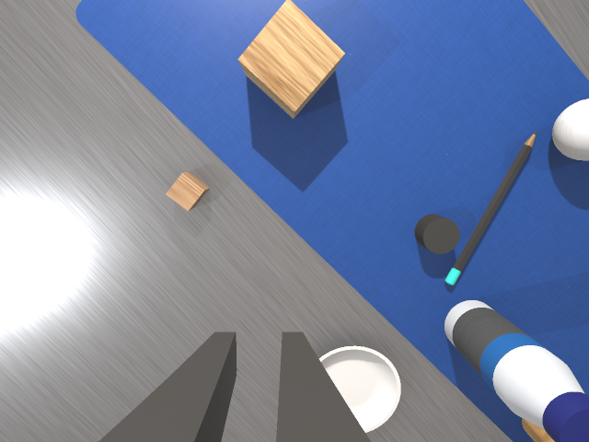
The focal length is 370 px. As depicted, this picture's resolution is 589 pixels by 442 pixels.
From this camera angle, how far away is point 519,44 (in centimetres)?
27.3

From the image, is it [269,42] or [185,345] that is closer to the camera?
[269,42]

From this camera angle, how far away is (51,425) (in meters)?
0.319

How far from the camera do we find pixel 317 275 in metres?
0.301

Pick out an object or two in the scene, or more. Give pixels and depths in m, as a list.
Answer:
- cube [188,191]: 0.267 m
- bowl [364,383]: 0.314 m
- cap [437,234]: 0.276 m
- block [291,58]: 0.227 m
- bottle [520,371]: 0.219 m
- pencil [490,210]: 0.286 m

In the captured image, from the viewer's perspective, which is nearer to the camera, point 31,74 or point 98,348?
point 31,74

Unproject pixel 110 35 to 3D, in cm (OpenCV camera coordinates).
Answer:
(-13.0, -13.2, 26.6)

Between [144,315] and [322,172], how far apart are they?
183 mm

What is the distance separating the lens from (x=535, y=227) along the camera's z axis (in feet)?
0.975

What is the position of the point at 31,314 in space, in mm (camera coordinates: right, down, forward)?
(-211, 75, 301)

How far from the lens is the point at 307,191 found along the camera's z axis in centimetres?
28.8

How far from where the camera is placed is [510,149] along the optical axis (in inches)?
11.25

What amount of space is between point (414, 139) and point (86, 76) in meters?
0.245

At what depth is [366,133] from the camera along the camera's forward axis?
28.1 centimetres

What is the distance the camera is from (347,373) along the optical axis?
1.024ft

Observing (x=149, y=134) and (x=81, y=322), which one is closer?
(x=149, y=134)

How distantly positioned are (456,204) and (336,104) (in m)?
0.122

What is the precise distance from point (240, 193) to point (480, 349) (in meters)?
0.203
